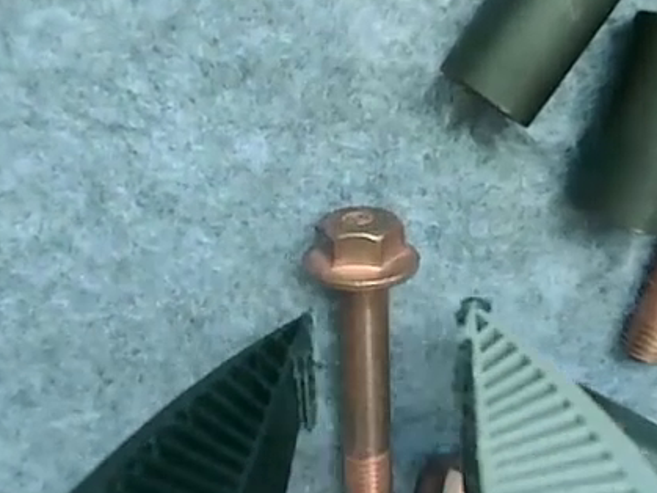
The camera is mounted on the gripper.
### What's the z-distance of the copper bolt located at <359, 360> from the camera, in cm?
13.0

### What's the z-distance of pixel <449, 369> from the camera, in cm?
14.0

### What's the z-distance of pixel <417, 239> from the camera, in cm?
13.2

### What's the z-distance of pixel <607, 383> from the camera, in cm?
14.2

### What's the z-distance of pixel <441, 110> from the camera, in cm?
12.5

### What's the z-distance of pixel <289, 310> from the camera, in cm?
13.6

